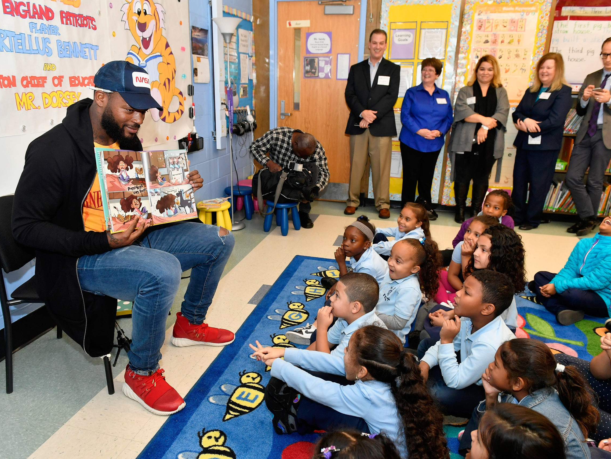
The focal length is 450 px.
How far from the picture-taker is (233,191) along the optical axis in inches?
183

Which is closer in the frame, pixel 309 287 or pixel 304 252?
pixel 309 287

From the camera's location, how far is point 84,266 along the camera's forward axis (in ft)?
5.93

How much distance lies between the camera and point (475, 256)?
2.44 metres

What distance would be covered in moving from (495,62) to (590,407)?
3884 millimetres

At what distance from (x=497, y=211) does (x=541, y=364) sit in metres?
1.89

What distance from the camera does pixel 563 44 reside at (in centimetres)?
470

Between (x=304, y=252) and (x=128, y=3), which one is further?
(x=304, y=252)

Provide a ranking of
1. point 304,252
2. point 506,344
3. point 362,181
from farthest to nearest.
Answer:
1. point 362,181
2. point 304,252
3. point 506,344

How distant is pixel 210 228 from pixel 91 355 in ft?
2.54

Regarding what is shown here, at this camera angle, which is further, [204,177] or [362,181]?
[362,181]

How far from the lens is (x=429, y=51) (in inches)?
192

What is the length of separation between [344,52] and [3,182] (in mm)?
3963

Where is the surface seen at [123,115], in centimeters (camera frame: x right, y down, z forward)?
(-75, -47, 187)

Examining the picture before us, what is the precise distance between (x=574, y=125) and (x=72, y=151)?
4.68 meters

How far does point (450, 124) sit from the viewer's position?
4769 millimetres

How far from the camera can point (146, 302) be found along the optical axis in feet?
6.01

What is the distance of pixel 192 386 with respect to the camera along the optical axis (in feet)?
6.84

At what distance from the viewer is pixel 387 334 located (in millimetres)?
1501

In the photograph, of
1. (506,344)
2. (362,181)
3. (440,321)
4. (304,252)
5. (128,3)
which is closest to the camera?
(506,344)

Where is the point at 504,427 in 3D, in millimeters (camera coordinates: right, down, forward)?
(491, 488, 1119)

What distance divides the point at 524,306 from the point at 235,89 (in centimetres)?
339

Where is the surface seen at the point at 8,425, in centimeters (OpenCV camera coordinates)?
(-120, 79, 182)
